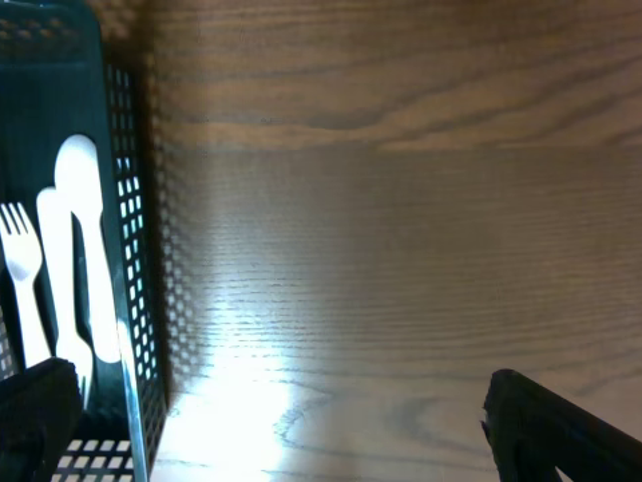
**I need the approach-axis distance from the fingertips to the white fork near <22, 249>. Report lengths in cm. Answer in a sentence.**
The forward distance from the fingertips along the tool axis to the white fork near <22, 249> is 19.2 centimetres.

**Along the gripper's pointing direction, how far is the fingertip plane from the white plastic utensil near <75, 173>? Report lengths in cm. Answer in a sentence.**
Only counting the approach direction, the white plastic utensil near <75, 173> is forward of the fingertip plane by 20.1 centimetres.

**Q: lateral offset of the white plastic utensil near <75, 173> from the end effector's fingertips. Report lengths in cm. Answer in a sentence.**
The horizontal offset in the image from the tool tip to the white plastic utensil near <75, 173> is 13.3 centimetres left.

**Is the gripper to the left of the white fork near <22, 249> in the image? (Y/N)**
N

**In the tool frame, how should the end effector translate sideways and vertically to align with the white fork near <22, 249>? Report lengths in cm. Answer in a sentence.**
The in-plane displacement from the gripper axis to the white fork near <22, 249> amounts to 17.6 centimetres left and 5.8 centimetres down.

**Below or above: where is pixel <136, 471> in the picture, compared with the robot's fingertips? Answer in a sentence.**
Pixel <136, 471> appears below the robot's fingertips in the picture.

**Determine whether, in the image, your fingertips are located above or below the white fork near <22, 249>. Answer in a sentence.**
The fingertips appear below the white fork near <22, 249> in the image.

